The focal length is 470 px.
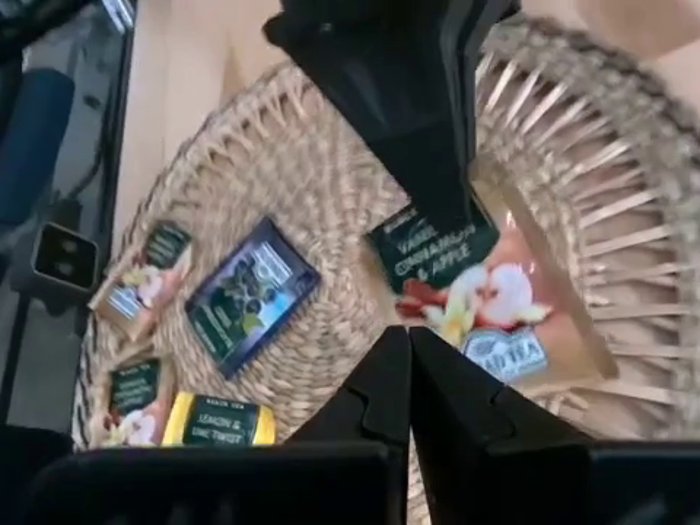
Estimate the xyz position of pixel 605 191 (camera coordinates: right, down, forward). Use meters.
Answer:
(0.116, -0.032, 0.210)

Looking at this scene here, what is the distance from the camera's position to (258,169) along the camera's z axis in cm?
32.2

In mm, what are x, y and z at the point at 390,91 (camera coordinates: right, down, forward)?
(12, -51, 142)

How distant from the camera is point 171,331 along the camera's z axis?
11.47 inches

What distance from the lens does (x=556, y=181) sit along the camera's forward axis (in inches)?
8.79

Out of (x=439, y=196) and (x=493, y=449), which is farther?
(x=439, y=196)

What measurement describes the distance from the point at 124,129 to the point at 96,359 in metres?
0.220

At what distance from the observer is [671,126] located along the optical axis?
0.208 m

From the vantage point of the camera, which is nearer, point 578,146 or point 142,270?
point 578,146

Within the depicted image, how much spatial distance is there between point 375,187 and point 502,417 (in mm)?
217

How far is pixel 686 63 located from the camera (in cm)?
22.2

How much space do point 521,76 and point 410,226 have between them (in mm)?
146

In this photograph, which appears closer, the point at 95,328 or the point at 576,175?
the point at 576,175

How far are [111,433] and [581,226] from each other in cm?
27.5

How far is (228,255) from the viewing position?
291mm

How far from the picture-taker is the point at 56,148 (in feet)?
4.409

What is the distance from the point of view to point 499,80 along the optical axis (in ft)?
0.861
